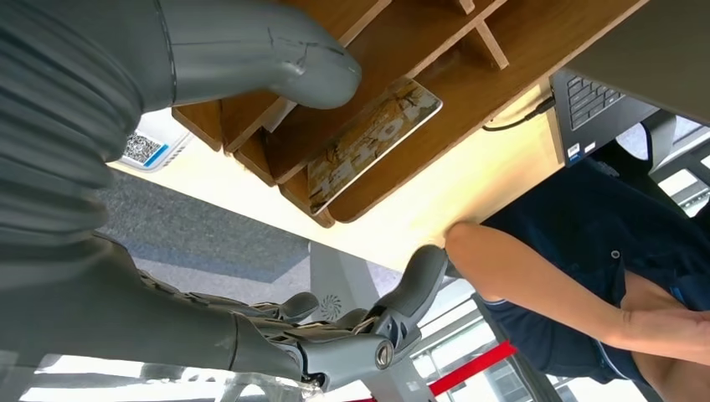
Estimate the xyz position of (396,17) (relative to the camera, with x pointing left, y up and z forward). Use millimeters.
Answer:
(-17, 74, 141)

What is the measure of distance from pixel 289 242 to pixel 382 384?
2.957ft

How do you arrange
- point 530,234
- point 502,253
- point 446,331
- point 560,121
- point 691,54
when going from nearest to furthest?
point 691,54 → point 560,121 → point 502,253 → point 530,234 → point 446,331

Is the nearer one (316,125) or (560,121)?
(316,125)

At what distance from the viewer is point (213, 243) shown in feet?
5.24

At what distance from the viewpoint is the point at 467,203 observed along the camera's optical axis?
0.50 meters

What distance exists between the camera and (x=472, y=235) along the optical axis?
526mm

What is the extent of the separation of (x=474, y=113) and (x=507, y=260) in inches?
16.27

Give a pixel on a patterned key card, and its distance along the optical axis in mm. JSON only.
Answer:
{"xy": [373, 142], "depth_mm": 115}

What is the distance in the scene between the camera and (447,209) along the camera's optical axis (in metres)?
0.49

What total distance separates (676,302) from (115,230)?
5.195 feet

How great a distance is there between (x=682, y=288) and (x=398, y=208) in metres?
0.48

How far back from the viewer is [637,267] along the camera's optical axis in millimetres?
563

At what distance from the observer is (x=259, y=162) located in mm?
147

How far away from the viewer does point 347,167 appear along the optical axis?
0.12 metres

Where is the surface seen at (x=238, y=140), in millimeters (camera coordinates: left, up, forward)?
(44, 25, 136)

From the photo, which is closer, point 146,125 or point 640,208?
point 146,125

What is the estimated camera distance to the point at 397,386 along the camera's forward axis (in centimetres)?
105.4
